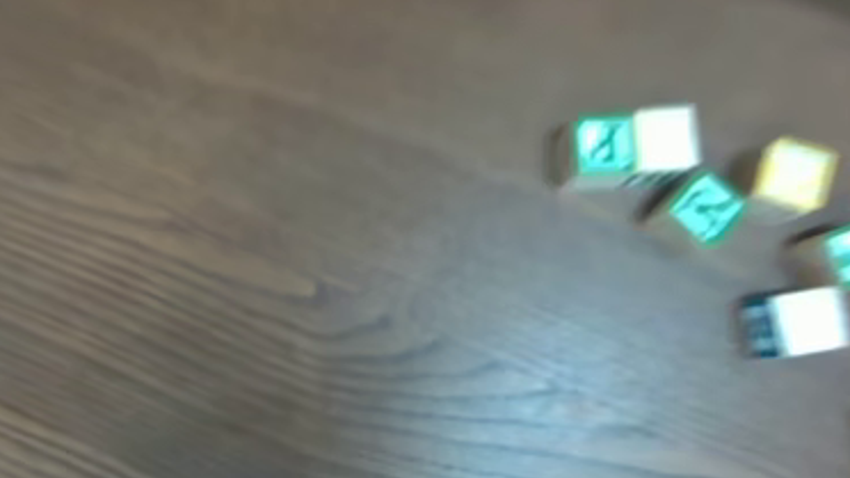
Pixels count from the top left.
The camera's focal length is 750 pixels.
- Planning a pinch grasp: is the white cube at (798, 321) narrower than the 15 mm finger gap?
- No.
